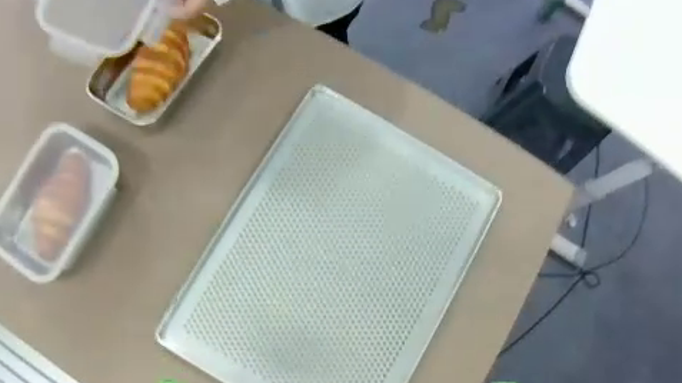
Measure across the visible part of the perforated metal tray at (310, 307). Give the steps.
Actual span ~ 30.6 cm
Edge pixels: (233, 210), (435, 329)
Apparent span = sqrt((435 - 233)**2 + (329 - 210)**2) = 234 px
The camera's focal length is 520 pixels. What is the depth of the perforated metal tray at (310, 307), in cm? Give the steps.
Distance from the camera = focal length * actual span / apparent span = 520 * 30.6 / 234 = 68.0 cm
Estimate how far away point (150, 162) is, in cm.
66.5
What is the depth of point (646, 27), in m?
0.798
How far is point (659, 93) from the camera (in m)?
0.775
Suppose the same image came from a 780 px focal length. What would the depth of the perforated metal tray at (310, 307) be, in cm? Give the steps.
Distance from the camera = focal length * actual span / apparent span = 780 * 30.6 / 234 = 102.0 cm
